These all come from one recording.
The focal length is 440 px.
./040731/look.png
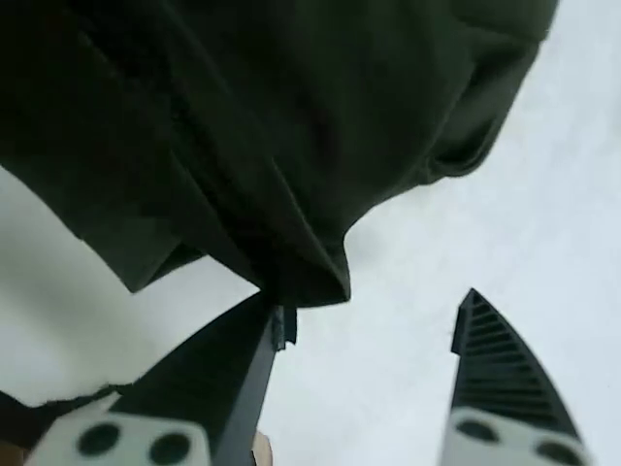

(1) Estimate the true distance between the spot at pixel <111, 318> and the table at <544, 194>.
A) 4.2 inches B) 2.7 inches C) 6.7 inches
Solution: C
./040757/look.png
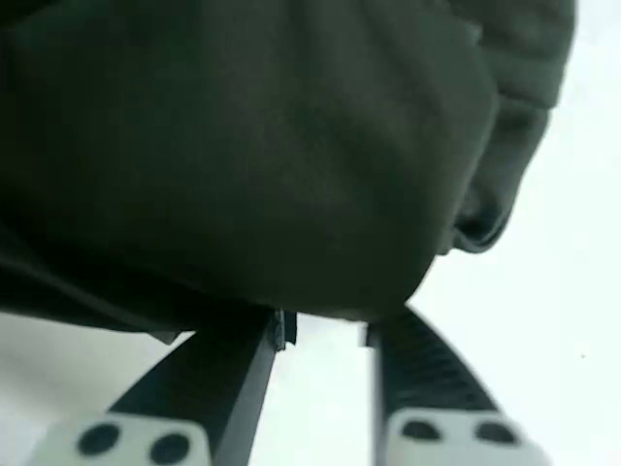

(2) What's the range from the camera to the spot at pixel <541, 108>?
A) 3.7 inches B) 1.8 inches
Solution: A
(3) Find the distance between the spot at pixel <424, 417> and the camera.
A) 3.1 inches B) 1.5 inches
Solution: A
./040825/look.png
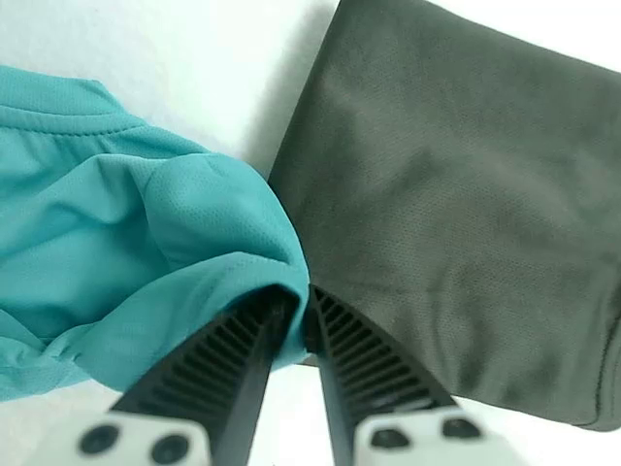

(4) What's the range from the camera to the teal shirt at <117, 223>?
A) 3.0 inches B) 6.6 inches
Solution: B
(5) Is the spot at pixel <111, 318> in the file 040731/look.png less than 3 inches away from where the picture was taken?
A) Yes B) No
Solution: B
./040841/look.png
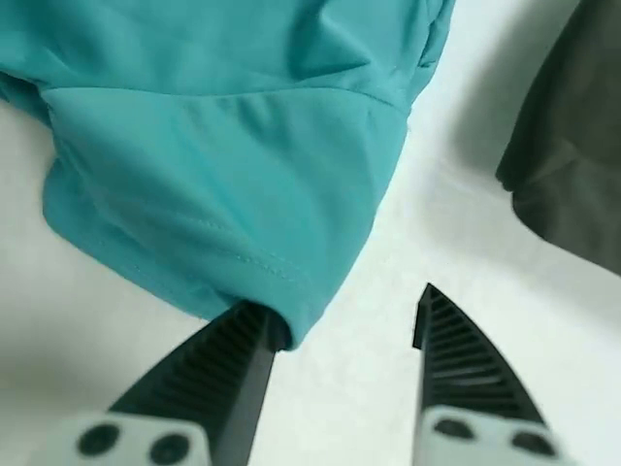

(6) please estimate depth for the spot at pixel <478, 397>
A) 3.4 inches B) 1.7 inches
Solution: A
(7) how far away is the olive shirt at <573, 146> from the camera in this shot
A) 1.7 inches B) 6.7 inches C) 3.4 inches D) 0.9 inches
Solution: B
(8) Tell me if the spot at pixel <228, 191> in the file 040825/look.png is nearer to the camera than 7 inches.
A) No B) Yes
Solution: B
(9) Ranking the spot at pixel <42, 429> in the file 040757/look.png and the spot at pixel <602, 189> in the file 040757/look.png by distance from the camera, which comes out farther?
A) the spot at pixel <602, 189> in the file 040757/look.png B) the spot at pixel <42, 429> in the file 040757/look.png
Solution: B
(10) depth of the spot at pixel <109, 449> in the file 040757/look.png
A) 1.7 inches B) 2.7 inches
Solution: B
